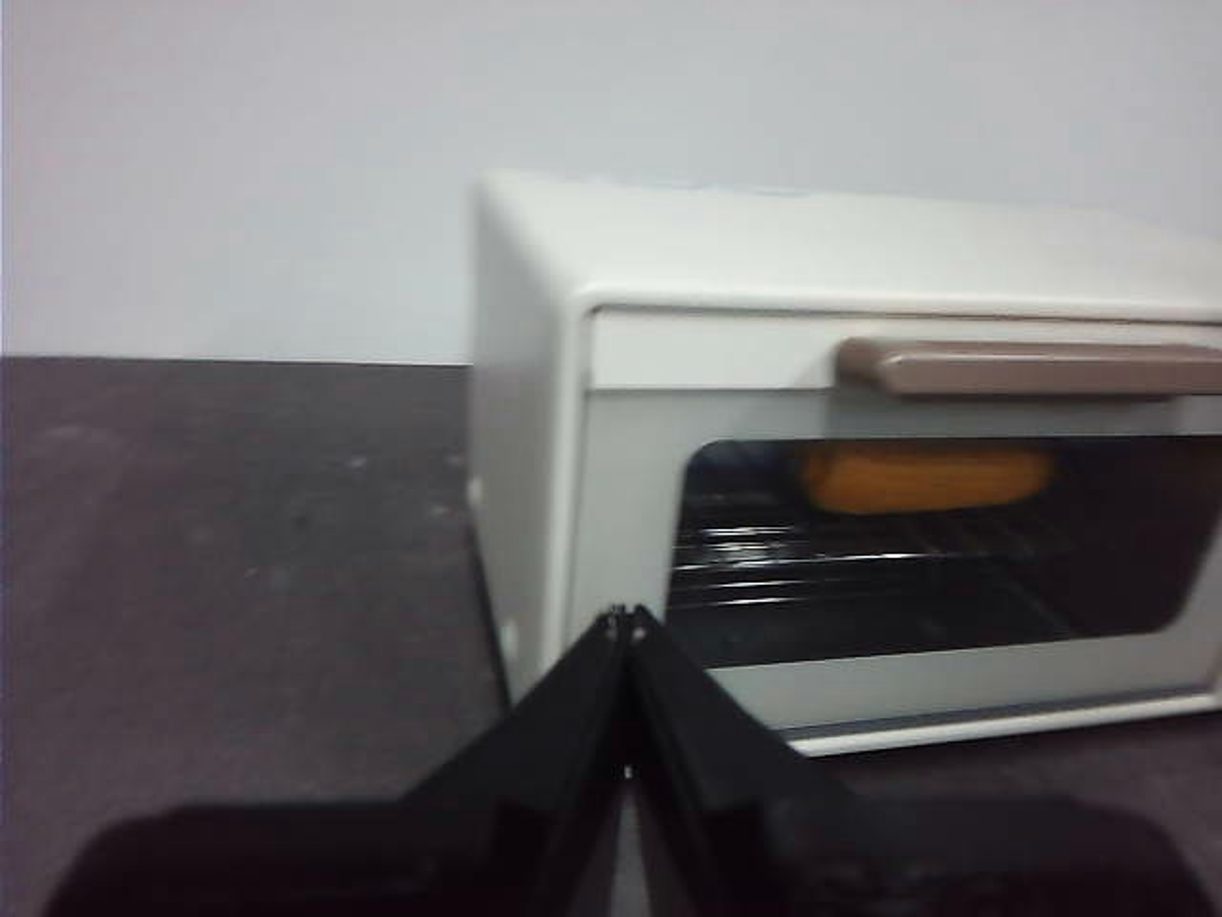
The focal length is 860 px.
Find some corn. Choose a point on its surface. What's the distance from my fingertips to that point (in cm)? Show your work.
Where the fingertips would meet: pixel (632, 668), depth ≈ 12.3 cm
Corn: pixel (927, 476), depth ≈ 37.4 cm
Ahead = object depth − fingertip depth = 37.4 − 12.3 = 25.1 cm
Right of the fingertips ≈ 12.9 cm
Down from the fingertips ≈ -2.2 cm
Straight-line distance = √(ahead² + right² + down²) = √(25.1² + 12.9² + (-2.2)²) = 28.3 cm
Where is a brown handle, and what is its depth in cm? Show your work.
Location: (1030, 365)
Opposite edges: (1026, 396), (1027, 343)
Size in pixels = √((1027 − 1026)² + (396 − 343)²) = 53 px
True size ≈ 1.6 cm
Distance = focal length × true size / size in pixels = 860 × 1.6 / 53 = 26.0 cm
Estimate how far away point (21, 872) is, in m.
0.280
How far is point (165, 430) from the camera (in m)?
0.584
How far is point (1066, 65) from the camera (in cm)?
74.6
